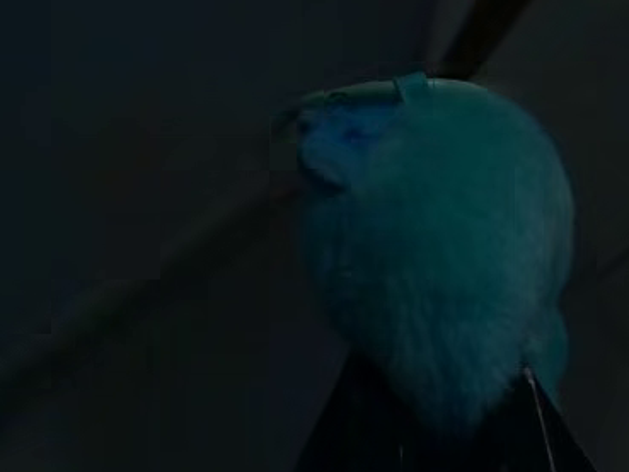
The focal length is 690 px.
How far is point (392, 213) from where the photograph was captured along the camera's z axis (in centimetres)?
8.4

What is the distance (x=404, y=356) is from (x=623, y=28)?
2.809 feet

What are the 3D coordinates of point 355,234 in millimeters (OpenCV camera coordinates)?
(5, 0, 86)

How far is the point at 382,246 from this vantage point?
83mm

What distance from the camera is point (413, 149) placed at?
3.56 inches

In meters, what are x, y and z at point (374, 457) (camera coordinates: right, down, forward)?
(0.006, 0.024, 0.072)

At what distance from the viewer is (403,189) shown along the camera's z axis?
86 mm

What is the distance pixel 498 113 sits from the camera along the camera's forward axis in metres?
0.099

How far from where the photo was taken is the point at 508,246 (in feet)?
0.270

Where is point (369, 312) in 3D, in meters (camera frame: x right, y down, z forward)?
(0.007, 0.009, 0.082)

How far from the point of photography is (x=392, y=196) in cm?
8.6

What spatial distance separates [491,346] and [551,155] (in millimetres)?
33

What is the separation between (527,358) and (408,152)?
31 mm

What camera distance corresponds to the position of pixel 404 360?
0.078m

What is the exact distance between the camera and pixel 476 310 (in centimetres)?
7.8
